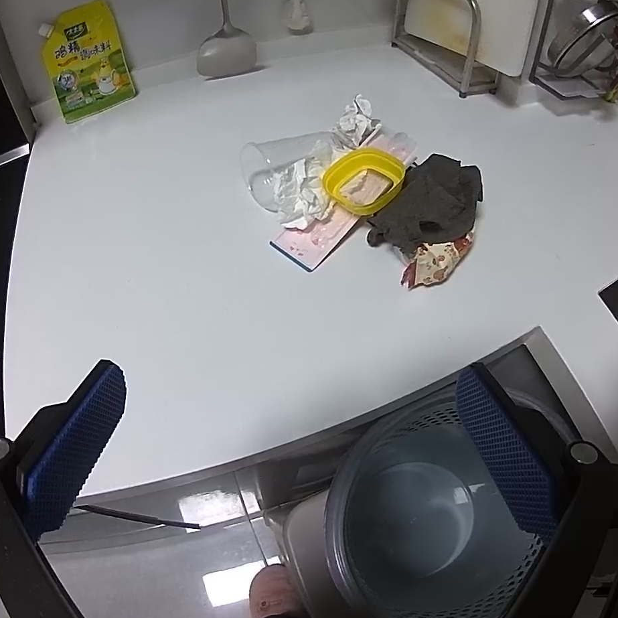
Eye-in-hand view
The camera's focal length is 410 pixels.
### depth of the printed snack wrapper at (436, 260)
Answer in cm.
33.7 cm

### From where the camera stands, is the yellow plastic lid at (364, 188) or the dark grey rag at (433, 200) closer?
The dark grey rag

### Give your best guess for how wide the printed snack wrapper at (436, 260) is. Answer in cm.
3.5 cm

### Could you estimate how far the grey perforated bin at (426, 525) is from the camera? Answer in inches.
18.8 in

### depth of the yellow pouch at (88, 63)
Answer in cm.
53.0 cm

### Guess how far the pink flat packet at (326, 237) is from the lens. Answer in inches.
15.1 in

